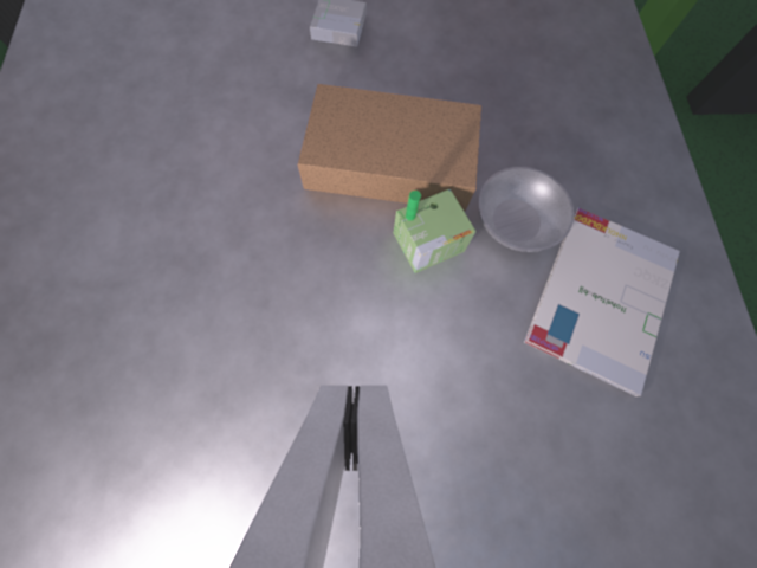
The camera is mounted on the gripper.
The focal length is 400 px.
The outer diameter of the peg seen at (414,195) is 1.2 centimetres.
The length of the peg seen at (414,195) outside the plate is 4.3 centimetres.
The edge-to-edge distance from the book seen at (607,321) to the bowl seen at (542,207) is 1.6 centimetres.
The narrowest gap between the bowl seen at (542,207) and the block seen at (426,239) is 2.4 centimetres.
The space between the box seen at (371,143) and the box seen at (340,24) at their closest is 13.1 centimetres.
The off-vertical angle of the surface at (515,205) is 89 deg.
